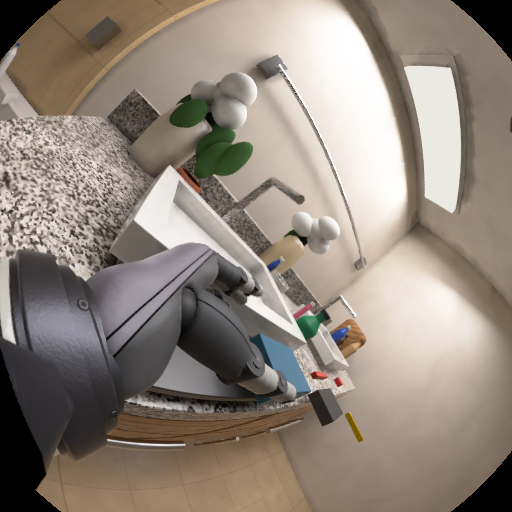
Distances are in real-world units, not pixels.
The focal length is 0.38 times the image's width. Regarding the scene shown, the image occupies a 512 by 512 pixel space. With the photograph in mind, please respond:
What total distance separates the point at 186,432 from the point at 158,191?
52.7 centimetres

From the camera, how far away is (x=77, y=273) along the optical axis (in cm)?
13.5

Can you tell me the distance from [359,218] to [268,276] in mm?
1251

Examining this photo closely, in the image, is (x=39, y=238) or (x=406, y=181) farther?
(x=406, y=181)

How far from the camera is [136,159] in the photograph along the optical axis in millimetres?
407

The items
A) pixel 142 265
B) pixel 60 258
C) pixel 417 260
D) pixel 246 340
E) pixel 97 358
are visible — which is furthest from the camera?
pixel 417 260

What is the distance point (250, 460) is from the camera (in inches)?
34.80

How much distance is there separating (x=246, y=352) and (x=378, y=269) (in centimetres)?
221.6

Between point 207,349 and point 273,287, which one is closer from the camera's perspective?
point 207,349

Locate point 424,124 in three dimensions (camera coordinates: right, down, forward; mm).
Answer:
(1164, -908, 747)

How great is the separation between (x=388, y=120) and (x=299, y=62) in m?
0.819

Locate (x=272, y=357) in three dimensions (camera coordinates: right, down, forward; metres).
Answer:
(0.020, 0.122, 0.212)

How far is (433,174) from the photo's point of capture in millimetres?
977

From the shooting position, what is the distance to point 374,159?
3.734 feet

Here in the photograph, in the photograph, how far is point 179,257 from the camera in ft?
0.283

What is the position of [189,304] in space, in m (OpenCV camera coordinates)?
(-0.026, 0.019, 0.072)

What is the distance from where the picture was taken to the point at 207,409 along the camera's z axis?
167 mm

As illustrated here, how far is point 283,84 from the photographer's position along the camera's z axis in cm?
72.6

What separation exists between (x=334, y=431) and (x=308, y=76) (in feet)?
8.601

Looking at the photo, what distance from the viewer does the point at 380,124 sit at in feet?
3.183

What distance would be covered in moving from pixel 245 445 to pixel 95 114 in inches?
91.59

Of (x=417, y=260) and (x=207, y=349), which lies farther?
(x=417, y=260)

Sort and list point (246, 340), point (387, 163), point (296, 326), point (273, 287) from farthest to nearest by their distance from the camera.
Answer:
point (387, 163) → point (273, 287) → point (296, 326) → point (246, 340)
